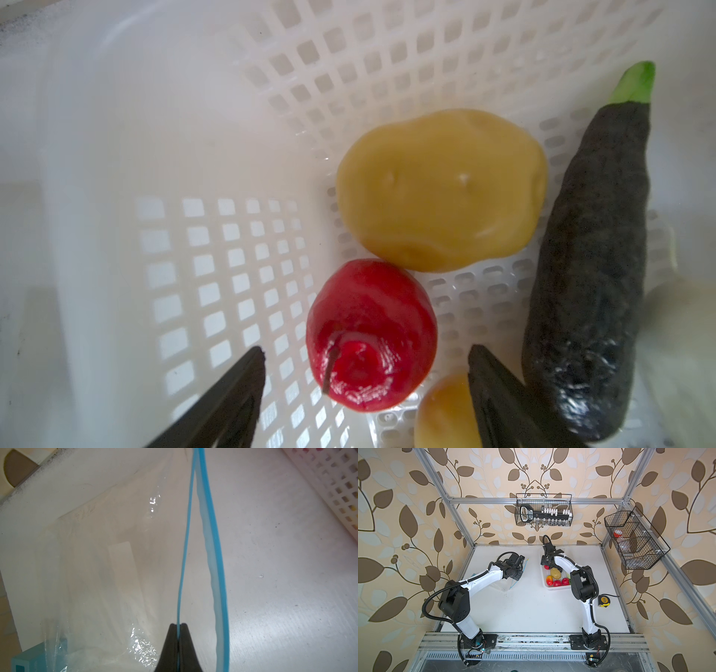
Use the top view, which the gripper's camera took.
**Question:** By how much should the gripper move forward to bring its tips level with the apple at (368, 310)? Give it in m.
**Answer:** 0.013 m more.

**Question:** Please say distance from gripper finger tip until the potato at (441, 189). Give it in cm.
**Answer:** 6.7 cm, roughly.

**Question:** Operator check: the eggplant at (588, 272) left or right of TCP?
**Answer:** Looks like right.

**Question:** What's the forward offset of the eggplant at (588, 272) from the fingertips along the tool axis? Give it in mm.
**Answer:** 20 mm or so.

